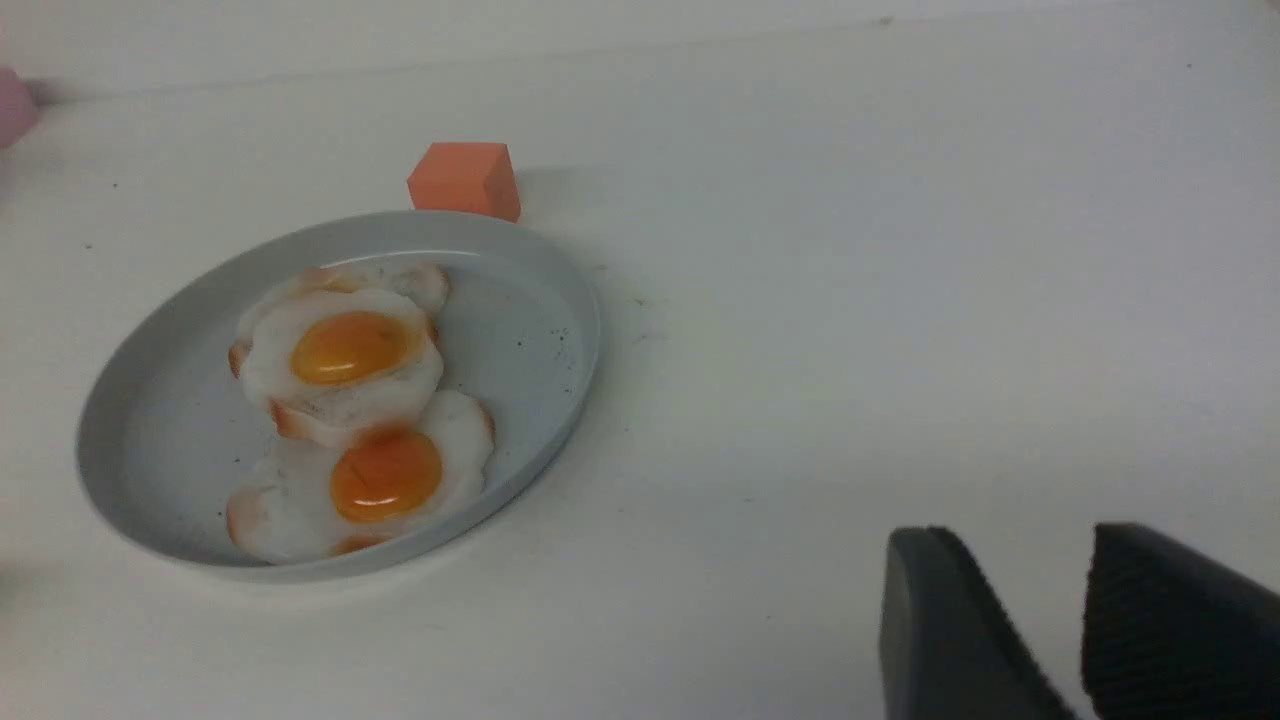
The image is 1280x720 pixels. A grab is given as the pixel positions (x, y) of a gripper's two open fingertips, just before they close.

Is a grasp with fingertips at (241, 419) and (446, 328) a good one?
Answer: Yes

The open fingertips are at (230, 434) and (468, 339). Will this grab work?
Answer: Yes

